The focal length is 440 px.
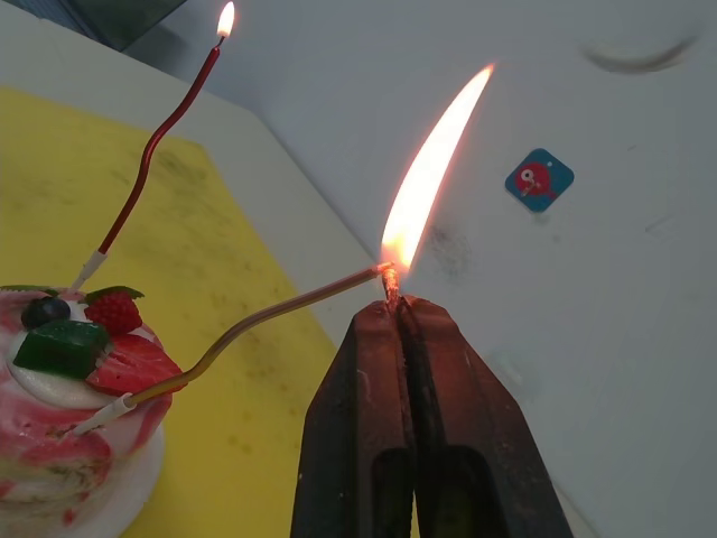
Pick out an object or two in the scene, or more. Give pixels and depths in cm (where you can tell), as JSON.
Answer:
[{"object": "burning match", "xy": [390, 287], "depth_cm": 10.8}, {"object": "tan candle", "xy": [254, 318]}]

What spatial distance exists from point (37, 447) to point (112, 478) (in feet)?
0.12

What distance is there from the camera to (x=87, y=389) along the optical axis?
0.15 m

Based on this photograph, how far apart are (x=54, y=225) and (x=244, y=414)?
187 millimetres

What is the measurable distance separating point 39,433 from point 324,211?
60.8 cm

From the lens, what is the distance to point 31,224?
11.42 inches

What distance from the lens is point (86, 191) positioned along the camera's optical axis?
0.35 m

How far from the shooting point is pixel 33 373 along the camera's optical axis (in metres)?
0.15

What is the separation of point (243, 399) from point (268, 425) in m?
0.03

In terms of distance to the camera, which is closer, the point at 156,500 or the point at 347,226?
the point at 156,500

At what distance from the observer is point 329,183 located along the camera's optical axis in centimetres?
78.9

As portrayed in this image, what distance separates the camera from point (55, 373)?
15.0 centimetres

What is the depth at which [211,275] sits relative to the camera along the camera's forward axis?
0.39 m

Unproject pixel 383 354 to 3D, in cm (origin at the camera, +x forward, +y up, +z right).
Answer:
(7.3, -1.4, 0.4)

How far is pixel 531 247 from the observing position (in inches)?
23.83

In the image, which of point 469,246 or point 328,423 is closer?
point 328,423

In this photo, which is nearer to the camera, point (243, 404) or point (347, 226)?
point (243, 404)

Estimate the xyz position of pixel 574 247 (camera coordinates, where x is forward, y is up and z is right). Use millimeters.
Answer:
(578, 27, 288)
